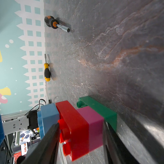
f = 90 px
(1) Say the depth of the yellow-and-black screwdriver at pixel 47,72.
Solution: 497 millimeters.
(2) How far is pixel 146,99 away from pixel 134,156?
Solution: 57 millimeters.
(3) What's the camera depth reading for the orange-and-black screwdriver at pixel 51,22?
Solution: 271 millimeters.
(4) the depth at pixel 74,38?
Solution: 195 millimeters.
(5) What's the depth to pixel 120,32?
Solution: 94 millimeters.
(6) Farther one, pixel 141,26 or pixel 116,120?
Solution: Pixel 116,120.
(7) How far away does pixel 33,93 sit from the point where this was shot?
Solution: 794 millimeters.
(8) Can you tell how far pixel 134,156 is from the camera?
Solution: 95 millimeters.
